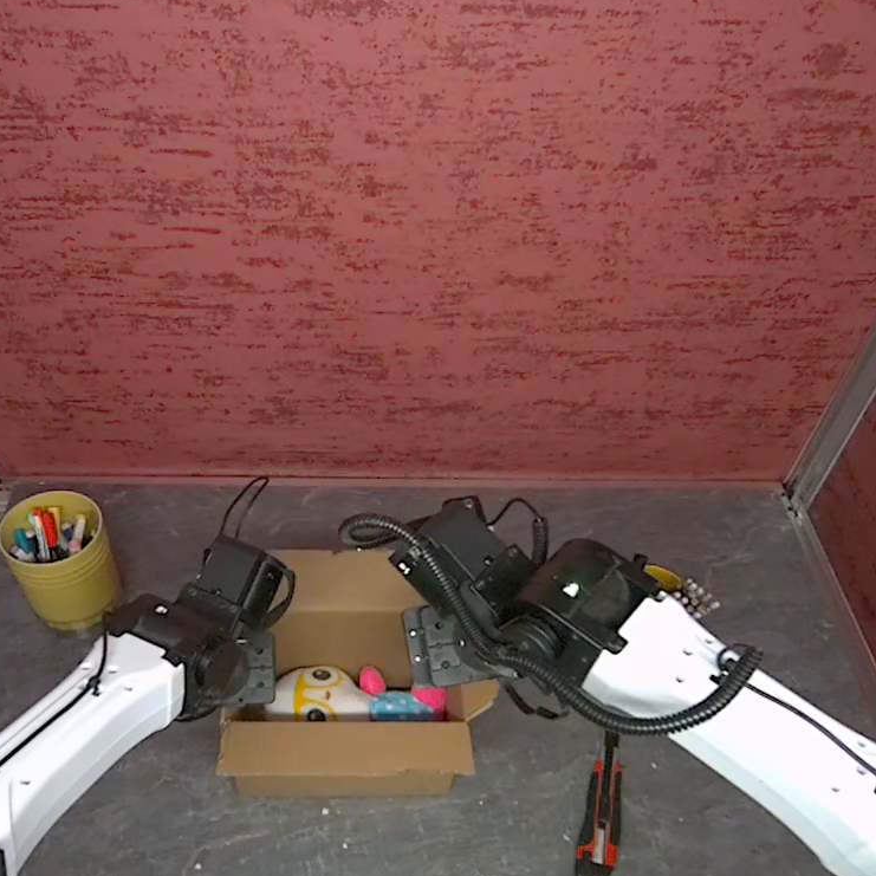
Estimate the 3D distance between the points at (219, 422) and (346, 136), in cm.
42.4
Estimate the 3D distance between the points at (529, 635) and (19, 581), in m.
0.685
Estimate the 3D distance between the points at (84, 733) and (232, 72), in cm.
65.7
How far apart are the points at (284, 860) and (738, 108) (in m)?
0.894
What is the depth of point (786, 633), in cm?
108.0
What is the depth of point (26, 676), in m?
1.036
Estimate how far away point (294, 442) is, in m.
1.203
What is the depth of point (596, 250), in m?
0.975
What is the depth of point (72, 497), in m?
1.005
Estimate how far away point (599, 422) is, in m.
1.178
